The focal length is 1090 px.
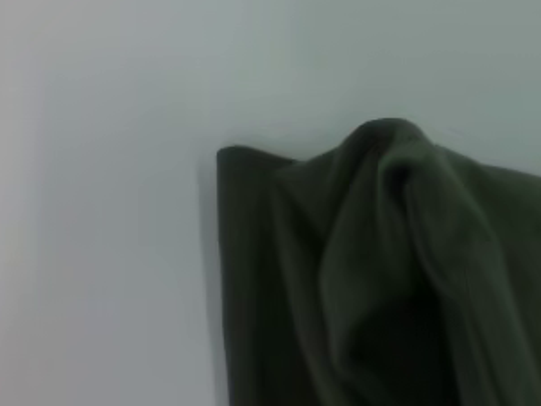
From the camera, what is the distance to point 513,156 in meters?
0.29

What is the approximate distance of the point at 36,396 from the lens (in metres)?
0.22

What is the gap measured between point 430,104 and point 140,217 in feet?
0.29

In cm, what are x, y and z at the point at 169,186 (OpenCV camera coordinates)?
(-2.3, -0.4, 25.3)

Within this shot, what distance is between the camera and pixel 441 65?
29.9 centimetres

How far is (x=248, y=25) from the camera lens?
0.925 feet

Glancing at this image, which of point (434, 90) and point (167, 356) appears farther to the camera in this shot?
point (434, 90)

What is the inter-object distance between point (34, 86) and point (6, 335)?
0.195 feet

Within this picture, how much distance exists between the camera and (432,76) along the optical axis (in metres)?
0.30

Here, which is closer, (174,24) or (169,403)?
(169,403)

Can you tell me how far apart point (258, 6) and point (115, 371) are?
0.11m

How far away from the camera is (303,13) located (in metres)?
0.29

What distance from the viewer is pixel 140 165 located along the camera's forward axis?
0.830ft

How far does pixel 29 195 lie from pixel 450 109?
11.6 cm

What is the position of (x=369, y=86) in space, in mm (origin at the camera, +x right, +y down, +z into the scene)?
(26, -31, 287)

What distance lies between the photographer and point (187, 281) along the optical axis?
0.24 metres
